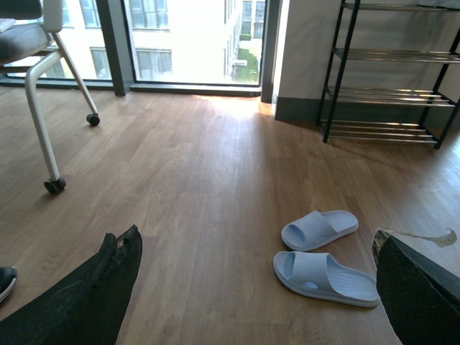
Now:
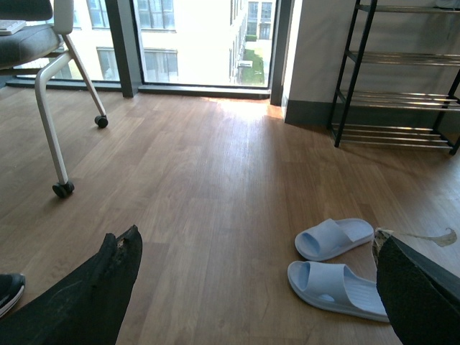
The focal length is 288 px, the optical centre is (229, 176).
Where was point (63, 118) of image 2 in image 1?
[55, 117]
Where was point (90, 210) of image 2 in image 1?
[82, 205]
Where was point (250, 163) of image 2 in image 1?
[240, 159]
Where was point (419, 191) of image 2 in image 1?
[403, 184]
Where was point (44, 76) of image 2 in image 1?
[34, 74]
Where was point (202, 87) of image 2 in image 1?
[194, 85]
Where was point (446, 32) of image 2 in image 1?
[429, 30]
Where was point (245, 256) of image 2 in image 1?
[233, 247]
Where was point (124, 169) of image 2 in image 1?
[116, 165]
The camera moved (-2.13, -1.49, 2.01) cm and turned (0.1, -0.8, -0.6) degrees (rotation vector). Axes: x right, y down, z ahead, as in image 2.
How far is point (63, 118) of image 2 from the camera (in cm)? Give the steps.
Same point in image 1: (55, 117)
Lens distortion: small
With the camera's turn undone = (55, 117) rotated by (-0.1, 0.8, 0.6) degrees = (61, 116)
Parallax in x = 61 - 63 = -2 px, too small to triangulate
Depth by eye ≈ 145.9 cm
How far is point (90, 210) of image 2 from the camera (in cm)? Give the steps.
Same point in image 1: (82, 205)
Lens distortion: small
With the camera's turn undone = (82, 205) rotated by (-0.1, 0.8, 0.6) degrees = (87, 204)
Parallax in y = 204 - 210 = -6 px, too small to triangulate
Depth by eye ≈ 86.0 cm
